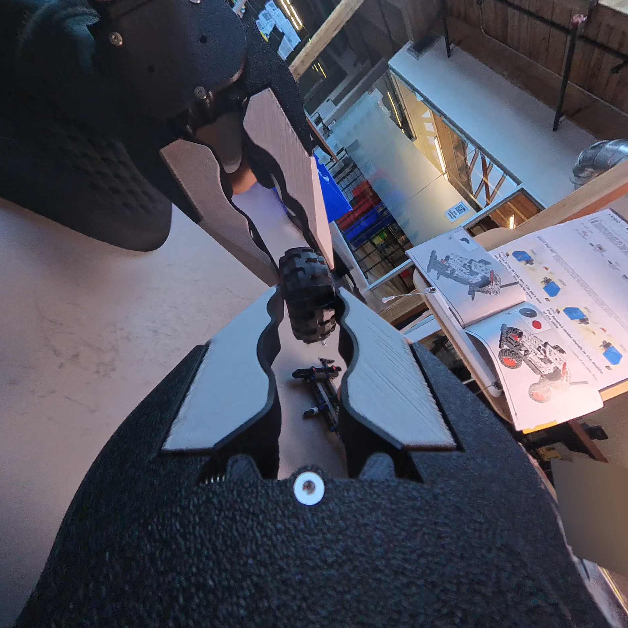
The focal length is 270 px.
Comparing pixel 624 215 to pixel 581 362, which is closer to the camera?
pixel 581 362

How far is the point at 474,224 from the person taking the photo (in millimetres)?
3790

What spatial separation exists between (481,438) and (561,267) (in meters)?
0.61

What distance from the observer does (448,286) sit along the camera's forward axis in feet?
1.67

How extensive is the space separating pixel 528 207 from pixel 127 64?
4720mm

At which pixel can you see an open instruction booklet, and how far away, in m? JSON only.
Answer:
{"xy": [532, 308], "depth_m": 0.467}

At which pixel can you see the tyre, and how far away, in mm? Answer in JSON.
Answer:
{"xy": [309, 294], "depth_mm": 133}

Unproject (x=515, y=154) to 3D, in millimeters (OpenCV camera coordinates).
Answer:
(2691, -2125, 3627)

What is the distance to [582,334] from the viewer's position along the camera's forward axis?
0.45 metres

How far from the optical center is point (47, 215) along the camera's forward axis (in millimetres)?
179

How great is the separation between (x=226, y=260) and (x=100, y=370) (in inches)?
7.60

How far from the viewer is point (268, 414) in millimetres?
70

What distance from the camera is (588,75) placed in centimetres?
310.1

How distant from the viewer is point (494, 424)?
0.224 ft

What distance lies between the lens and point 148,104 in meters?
0.14

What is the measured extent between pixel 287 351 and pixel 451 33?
21.859ft

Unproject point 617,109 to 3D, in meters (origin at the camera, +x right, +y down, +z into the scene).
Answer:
(3.412, -2.301, 3.071)

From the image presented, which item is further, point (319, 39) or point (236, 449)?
point (319, 39)

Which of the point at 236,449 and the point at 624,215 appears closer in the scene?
the point at 236,449
